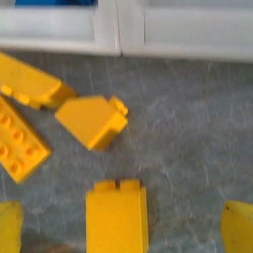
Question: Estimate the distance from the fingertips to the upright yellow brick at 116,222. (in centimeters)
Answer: 6 centimeters

